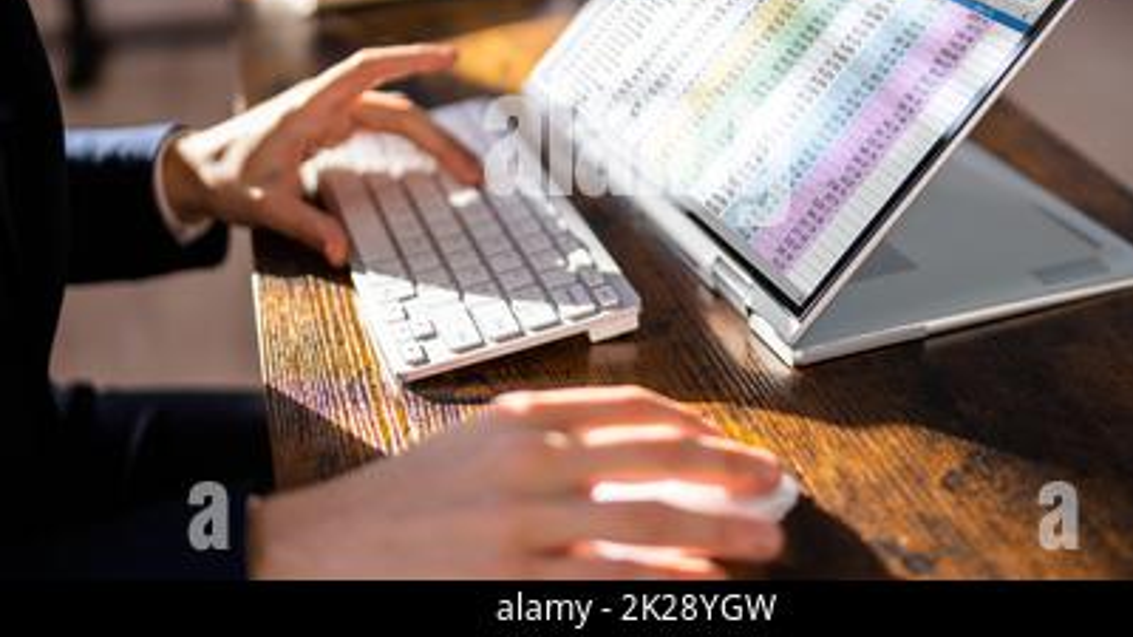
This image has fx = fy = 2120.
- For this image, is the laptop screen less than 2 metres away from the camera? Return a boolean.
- true
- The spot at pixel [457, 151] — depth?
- about 1.197 metres
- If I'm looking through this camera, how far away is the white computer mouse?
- about 0.908 metres
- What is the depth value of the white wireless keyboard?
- about 1.088 metres
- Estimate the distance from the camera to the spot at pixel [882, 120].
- about 1.031 metres
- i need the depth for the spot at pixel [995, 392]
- about 0.997 metres
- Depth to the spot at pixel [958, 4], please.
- about 1.028 metres
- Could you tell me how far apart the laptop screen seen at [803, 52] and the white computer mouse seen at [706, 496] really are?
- about 0.277 metres
